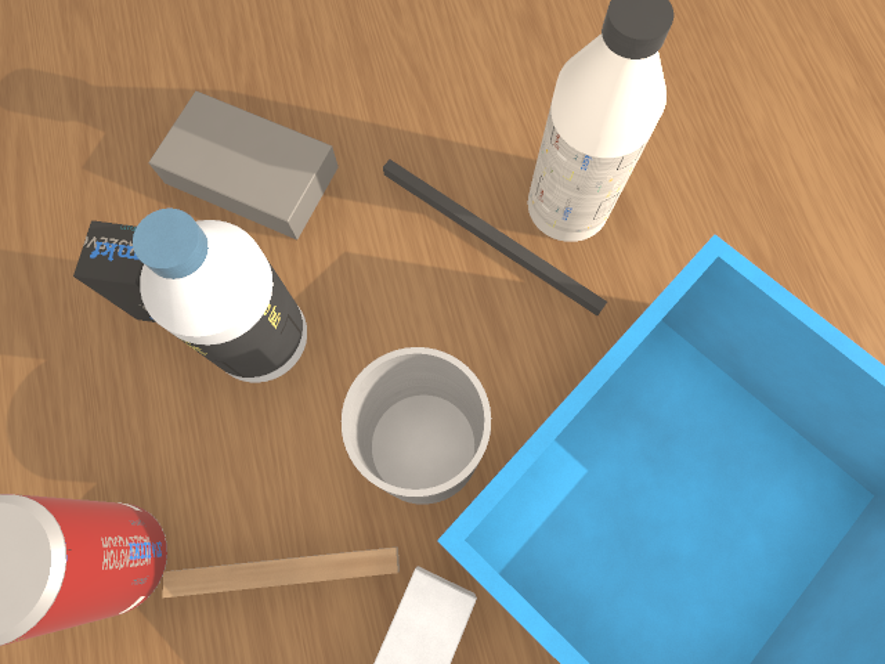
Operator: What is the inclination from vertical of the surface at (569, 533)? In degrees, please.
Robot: 90°
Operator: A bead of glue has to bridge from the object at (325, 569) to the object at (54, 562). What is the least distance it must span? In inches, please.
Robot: 0.2 inches
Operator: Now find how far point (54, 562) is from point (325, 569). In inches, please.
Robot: 5.8 inches
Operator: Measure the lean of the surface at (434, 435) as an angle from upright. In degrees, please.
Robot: 90°
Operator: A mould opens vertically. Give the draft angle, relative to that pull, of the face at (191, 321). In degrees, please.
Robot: 32°
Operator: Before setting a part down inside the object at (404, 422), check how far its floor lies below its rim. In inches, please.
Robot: 4.2 inches
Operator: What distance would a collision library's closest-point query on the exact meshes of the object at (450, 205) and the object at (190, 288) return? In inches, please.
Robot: 4.5 inches
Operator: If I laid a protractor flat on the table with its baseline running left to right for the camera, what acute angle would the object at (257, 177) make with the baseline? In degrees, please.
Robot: 24°
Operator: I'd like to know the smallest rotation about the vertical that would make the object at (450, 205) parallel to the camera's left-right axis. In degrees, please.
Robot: 36°
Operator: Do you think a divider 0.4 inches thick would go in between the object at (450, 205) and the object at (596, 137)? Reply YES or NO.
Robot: YES
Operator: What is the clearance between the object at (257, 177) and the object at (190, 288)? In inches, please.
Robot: 1.6 inches
